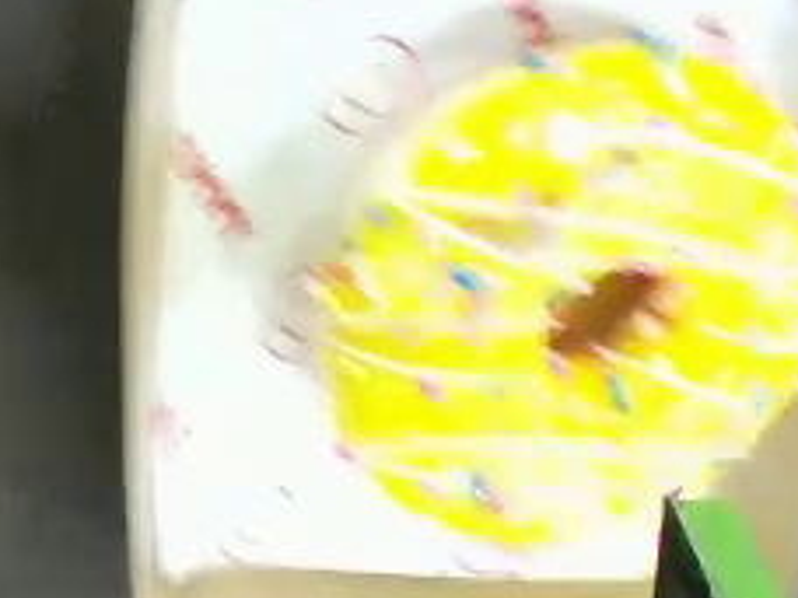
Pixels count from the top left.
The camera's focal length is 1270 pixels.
<question>What is the depth value of the yellow-iced donut located at x=579, y=295?</question>
<answer>~0.198 m.</answer>
<question>I'm curious how wide the yellow-iced donut located at x=579, y=295 is.</question>
<answer>~0.089 m.</answer>
